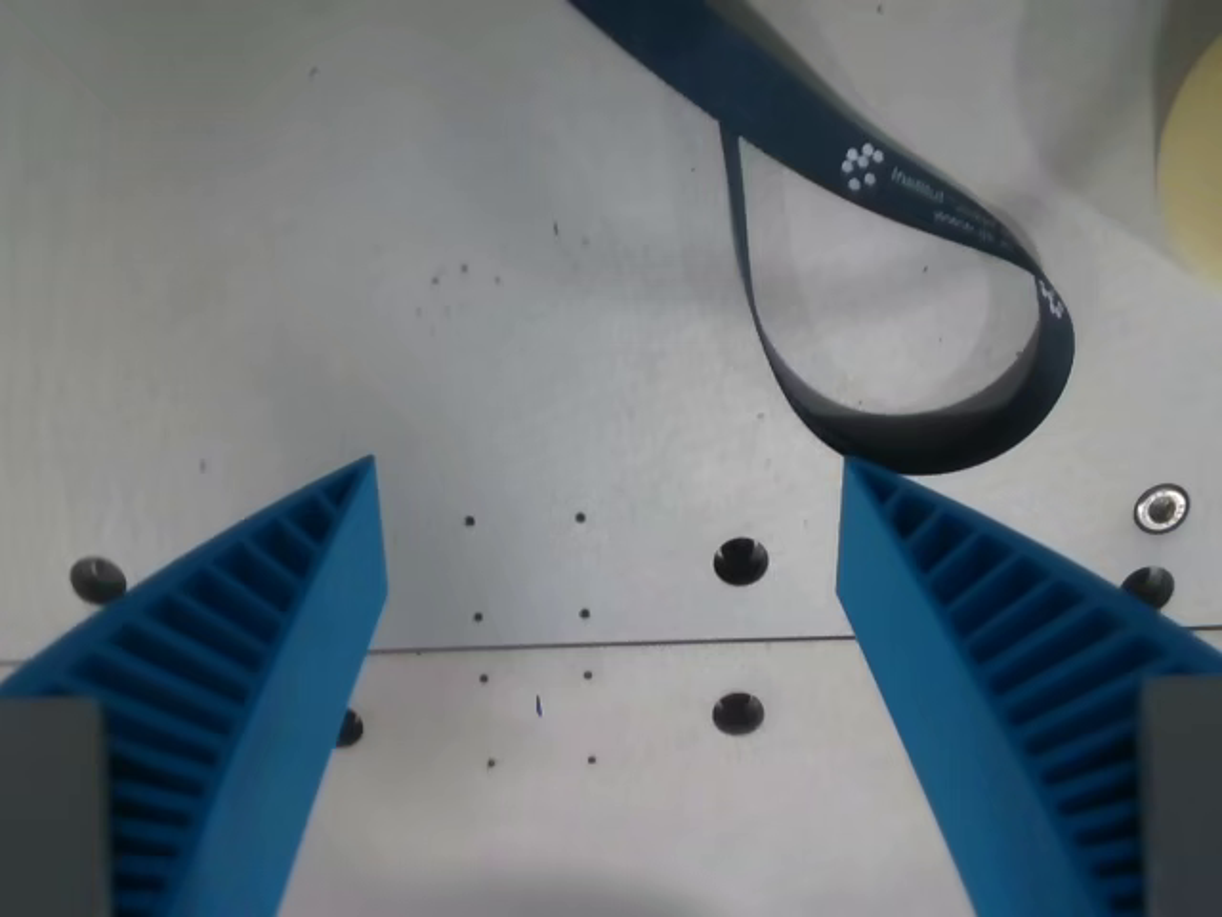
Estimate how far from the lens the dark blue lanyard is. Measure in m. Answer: As far as I can tell, the dark blue lanyard is 0.303 meters from the camera.
